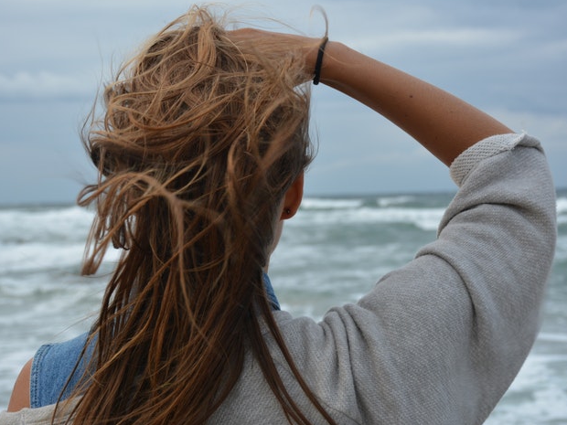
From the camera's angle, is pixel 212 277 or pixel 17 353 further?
pixel 17 353

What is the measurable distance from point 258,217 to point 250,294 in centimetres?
10

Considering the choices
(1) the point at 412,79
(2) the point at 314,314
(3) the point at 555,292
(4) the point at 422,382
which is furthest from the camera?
(3) the point at 555,292

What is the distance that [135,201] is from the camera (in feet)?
2.70

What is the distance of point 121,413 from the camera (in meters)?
0.89

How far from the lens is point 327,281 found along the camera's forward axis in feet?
33.4

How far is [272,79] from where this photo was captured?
2.88 ft

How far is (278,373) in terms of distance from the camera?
82 cm

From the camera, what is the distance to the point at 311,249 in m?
15.2

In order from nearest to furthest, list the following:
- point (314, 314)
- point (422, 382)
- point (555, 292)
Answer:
point (422, 382)
point (314, 314)
point (555, 292)

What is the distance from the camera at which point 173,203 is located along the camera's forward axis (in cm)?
78

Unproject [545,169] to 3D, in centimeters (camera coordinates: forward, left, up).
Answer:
(97, -37, 6)

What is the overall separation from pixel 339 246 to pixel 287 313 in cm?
1485

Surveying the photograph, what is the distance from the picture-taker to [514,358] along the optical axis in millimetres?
890

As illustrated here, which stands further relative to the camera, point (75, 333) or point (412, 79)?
point (75, 333)

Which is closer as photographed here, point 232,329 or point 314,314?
point 232,329

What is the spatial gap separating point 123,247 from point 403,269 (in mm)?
350

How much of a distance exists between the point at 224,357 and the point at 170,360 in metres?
0.07

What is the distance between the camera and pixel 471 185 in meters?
0.95

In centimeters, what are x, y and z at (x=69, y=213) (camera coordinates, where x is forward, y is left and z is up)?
(3294, 993, -4)

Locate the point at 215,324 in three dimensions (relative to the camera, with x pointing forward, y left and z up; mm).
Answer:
(833, 80, -131)

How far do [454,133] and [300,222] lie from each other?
22379mm

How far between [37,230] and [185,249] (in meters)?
25.7
